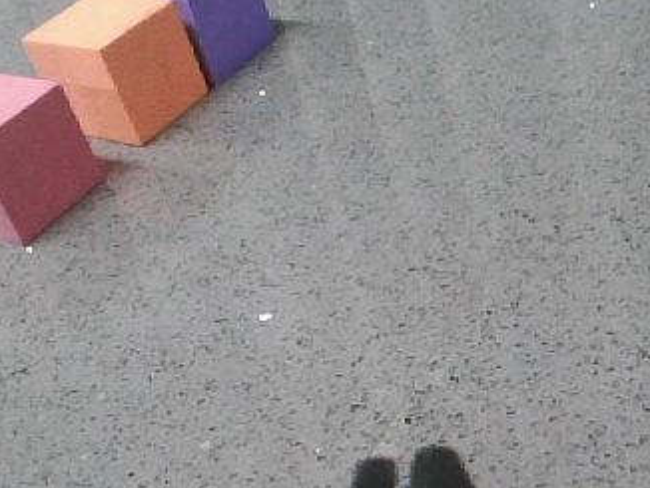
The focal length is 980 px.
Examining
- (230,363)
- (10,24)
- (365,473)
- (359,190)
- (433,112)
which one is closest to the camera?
(365,473)

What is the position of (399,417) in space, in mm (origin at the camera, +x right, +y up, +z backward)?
(27, -63, -354)

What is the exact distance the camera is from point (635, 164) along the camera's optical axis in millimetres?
438

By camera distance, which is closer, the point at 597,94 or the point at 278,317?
the point at 278,317

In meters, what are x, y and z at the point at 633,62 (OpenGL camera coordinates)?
(0.162, 0.095, -0.507)

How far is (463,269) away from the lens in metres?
0.41

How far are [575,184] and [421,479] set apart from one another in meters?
0.35

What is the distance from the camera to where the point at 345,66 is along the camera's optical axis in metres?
0.57

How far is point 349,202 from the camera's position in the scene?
468 millimetres

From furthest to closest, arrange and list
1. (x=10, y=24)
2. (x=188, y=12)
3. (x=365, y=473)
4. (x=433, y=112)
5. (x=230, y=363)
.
(x=10, y=24), (x=188, y=12), (x=433, y=112), (x=230, y=363), (x=365, y=473)

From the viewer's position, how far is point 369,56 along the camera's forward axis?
0.58 meters

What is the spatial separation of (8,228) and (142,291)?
0.301 ft

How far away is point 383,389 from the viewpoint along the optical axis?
1.204 feet

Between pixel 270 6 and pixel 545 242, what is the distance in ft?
1.07

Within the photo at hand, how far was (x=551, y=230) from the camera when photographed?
1.367 ft

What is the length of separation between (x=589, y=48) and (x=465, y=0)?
0.11 m

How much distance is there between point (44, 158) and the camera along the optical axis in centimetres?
50.1

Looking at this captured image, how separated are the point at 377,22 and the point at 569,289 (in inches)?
11.18

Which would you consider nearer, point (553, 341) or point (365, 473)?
point (365, 473)

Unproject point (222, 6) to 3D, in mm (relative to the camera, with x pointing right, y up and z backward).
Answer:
(-59, 138, -581)

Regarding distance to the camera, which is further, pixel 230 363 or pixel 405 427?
pixel 230 363

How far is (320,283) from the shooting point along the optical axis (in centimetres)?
42.5

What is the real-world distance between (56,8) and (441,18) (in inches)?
12.10
